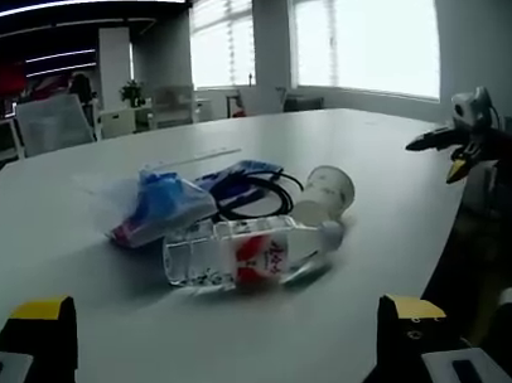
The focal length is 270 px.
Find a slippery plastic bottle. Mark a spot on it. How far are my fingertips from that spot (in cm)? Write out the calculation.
Where the fingertips would meet: pixel (229, 279), depth ≈ 12.4 cm
Slippery plastic bottle: pixel (247, 252), depth ≈ 22.6 cm
Forward = object depth - fingertip depth = 22.6 - 12.4 = 10.2 cm
Right of the fingertips ≈ 1.4 cm
Down from the fingertips ≈ 1.6 cm
Total distance = sqrt(forward^2 + right^2 + down^2) = sqrt(10.2^2 + 1.4^2 + 1.6^2) = 10.4 cm
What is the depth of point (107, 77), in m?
5.062
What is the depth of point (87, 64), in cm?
528.5
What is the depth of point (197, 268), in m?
0.228
